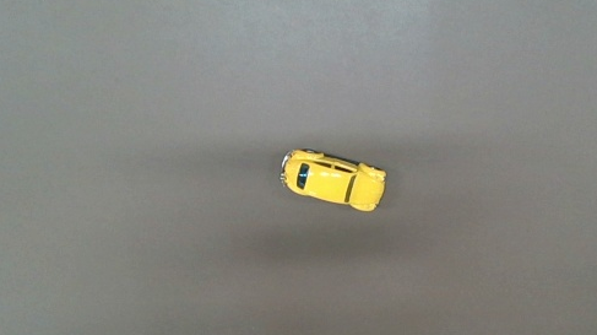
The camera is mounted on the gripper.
### If you measured the car with a tape, what would you get along its longest side?
Options: 7.4cm | 10.9cm
10.9cm

### I need the width of the car.
Options: 4.6cm | 8.0cm
4.6cm

### From where this photo was taken, how far away is the car?
Options: 47.8cm | 100.9cm
47.8cm

